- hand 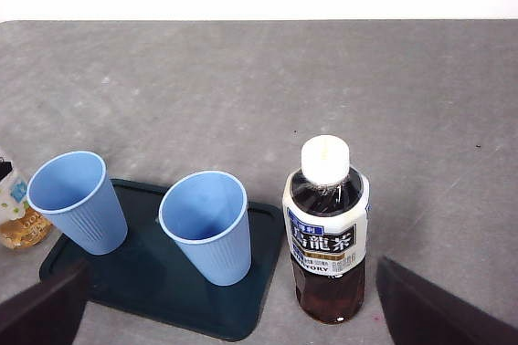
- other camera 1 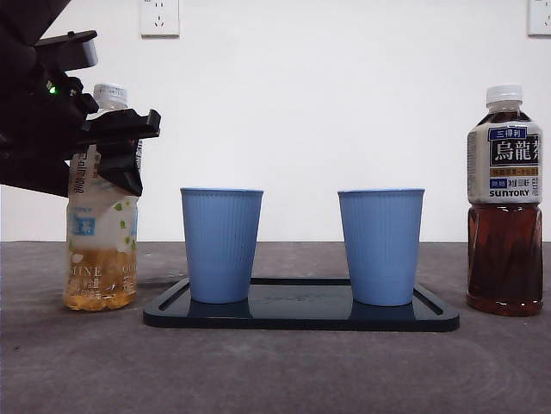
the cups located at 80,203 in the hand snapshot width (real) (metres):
0.077
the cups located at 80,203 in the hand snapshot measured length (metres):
0.118
